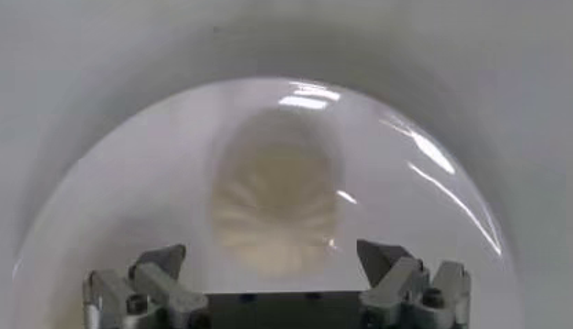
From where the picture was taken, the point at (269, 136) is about 291mm away.
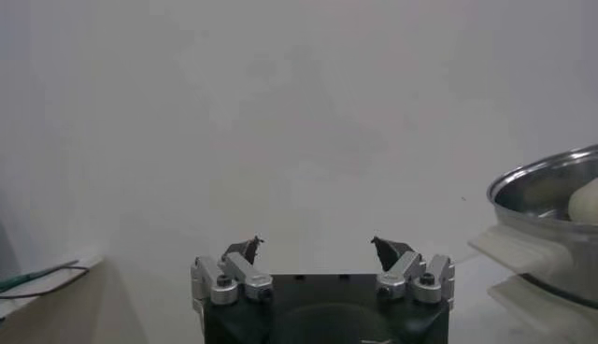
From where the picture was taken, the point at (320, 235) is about 641mm away.
